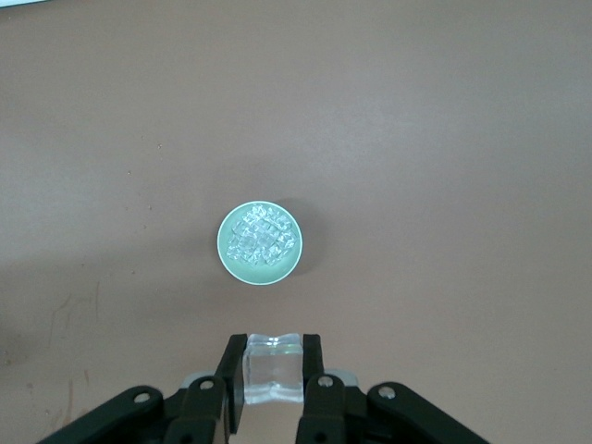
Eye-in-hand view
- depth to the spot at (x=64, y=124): 23in
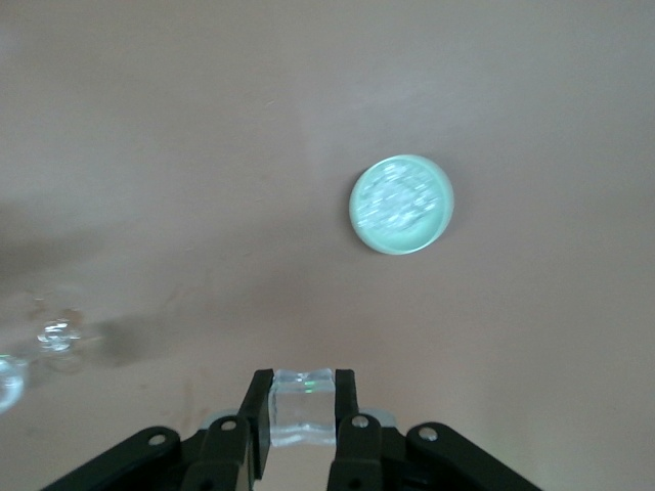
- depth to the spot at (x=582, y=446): 26in
